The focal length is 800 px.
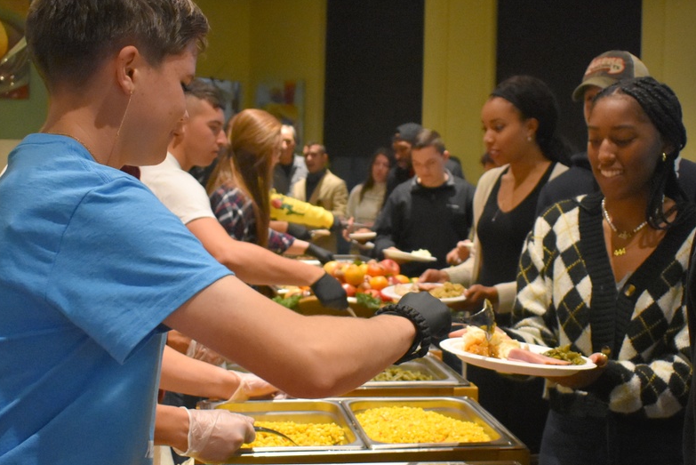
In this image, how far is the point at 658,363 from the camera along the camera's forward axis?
1.80 meters

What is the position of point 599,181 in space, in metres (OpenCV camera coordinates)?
(0.64, -0.13, 2.02)

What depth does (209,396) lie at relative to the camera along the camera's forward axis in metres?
2.08

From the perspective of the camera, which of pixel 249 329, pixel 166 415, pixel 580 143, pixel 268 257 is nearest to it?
pixel 249 329

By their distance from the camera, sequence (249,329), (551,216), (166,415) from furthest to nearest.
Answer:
(551,216), (166,415), (249,329)

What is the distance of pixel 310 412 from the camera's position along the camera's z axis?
2283mm

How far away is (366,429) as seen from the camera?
212 cm

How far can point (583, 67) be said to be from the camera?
8226 mm

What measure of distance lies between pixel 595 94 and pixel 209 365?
1742mm

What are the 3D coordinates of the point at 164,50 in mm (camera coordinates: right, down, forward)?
(-241, -239, 1054)

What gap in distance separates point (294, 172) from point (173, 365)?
21.4ft

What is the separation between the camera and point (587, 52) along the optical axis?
8.21 m

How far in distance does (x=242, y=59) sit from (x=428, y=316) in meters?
10.6

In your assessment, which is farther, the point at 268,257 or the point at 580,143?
the point at 580,143

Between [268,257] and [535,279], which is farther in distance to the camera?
[268,257]

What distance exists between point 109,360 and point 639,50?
7.93 metres

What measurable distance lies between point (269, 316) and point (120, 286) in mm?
181

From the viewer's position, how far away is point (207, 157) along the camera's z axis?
3.02 m

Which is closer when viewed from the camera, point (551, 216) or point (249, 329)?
point (249, 329)

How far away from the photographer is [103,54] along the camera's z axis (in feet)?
3.34

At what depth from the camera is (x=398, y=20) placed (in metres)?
9.60

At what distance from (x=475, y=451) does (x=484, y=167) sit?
6.39m

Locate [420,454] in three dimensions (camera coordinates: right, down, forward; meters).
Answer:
(0.17, 0.52, 1.88)
